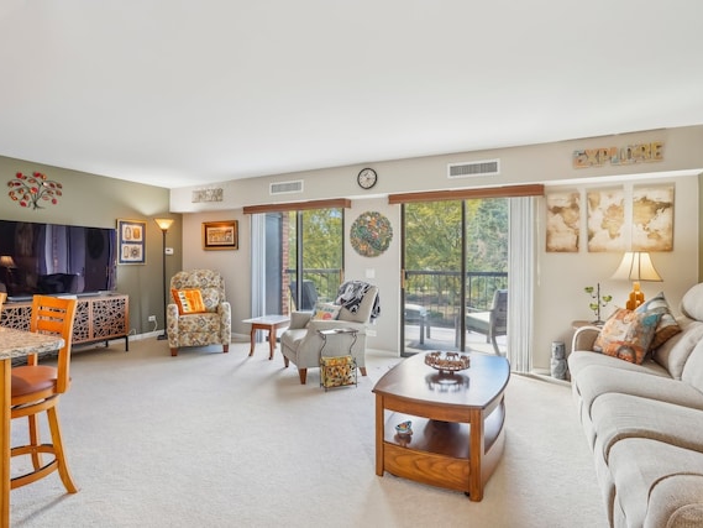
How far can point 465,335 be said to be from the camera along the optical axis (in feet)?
15.7

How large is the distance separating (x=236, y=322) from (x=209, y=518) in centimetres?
445

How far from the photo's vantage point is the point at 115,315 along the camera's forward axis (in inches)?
200

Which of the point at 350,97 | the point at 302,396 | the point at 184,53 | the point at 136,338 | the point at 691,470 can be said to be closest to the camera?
the point at 691,470

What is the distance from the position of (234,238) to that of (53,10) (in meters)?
4.28

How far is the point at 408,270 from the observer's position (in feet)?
16.3

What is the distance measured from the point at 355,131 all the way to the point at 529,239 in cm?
212

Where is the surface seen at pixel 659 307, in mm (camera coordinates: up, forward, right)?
(-314, 3046, 2238)

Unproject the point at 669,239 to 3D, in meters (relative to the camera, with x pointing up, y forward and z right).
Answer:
(0.22, 3.79, 2.87)

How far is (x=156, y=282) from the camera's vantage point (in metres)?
6.17

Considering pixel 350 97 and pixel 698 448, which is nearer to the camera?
pixel 698 448

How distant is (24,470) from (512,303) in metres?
4.19

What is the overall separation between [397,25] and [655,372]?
8.69 feet

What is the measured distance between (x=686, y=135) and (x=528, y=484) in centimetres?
328

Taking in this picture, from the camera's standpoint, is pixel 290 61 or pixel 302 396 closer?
pixel 290 61

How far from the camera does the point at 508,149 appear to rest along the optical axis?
4.24 meters

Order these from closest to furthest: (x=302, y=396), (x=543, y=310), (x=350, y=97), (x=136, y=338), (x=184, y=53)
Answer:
(x=184, y=53)
(x=350, y=97)
(x=302, y=396)
(x=543, y=310)
(x=136, y=338)

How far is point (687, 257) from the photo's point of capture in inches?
147

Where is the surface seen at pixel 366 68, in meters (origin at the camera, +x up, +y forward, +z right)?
(1.20, 2.51, 0.09)

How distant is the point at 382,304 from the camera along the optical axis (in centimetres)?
504

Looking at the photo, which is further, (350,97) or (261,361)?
(261,361)

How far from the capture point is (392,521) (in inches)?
73.9

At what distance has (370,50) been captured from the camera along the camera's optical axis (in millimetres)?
2291
